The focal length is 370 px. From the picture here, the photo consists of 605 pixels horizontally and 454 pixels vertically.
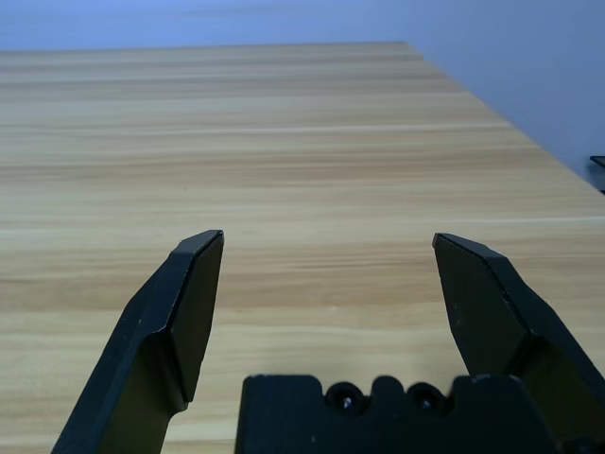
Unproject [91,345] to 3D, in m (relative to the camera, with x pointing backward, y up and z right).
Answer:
(-0.216, -0.070, -0.121)

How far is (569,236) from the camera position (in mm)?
295

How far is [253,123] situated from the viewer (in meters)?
0.468

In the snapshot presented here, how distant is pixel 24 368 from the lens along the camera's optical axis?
0.678 ft

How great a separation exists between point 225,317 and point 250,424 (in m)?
0.185

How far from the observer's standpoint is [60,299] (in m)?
0.255

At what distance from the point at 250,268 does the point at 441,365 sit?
0.462 feet

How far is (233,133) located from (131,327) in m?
0.393

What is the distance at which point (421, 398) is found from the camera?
0.206 feet

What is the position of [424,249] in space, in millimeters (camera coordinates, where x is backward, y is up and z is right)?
(-287, -17, 99)

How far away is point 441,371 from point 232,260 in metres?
0.159

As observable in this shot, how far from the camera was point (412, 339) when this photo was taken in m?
0.222

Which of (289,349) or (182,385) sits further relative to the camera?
(289,349)

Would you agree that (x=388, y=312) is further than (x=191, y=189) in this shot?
No

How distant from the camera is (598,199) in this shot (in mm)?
334

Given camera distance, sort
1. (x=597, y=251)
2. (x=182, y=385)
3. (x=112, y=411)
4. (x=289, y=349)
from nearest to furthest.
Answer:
1. (x=112, y=411)
2. (x=182, y=385)
3. (x=289, y=349)
4. (x=597, y=251)

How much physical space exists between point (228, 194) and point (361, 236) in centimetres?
13.8

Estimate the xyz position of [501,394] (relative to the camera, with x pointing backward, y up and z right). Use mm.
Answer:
(-60, -27, 33)

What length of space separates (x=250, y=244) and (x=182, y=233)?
0.201ft

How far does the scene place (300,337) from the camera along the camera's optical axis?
0.733ft

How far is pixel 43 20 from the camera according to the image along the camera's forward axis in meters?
0.658

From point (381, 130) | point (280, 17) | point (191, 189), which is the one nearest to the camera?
point (191, 189)

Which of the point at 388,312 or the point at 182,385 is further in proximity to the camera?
the point at 388,312
